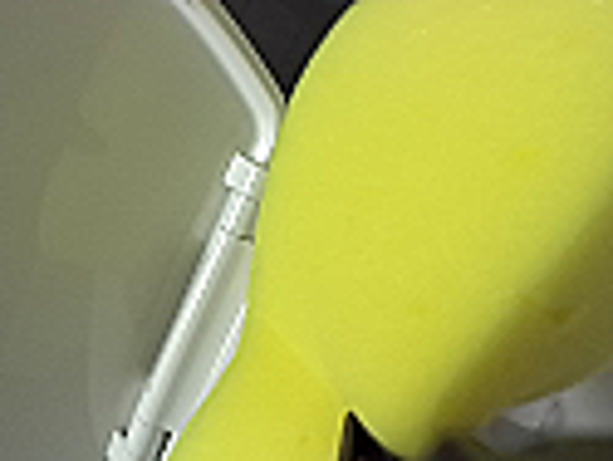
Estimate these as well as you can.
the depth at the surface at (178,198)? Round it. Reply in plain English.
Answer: The camera is 10in from the surface at (178,198).
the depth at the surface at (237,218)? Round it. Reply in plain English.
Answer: The camera is 10in from the surface at (237,218).
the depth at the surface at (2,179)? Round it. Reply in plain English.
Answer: The camera is 8in from the surface at (2,179).
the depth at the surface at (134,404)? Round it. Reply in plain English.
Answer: The camera is 11in from the surface at (134,404).
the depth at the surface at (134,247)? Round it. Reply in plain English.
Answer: The camera is 10in from the surface at (134,247).
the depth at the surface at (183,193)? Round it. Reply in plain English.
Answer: The camera is 10in from the surface at (183,193).
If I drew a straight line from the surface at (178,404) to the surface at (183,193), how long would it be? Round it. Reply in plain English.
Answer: It comes to 5in.
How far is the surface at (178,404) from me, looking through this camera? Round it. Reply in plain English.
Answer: Close to 10in.
